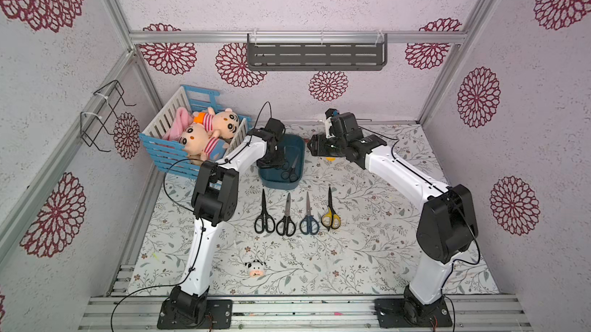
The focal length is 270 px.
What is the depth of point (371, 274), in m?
0.828
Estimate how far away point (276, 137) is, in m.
0.885
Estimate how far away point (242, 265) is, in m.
0.847
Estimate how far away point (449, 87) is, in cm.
109.0
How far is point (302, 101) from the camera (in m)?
1.220
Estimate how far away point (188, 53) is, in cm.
102.0
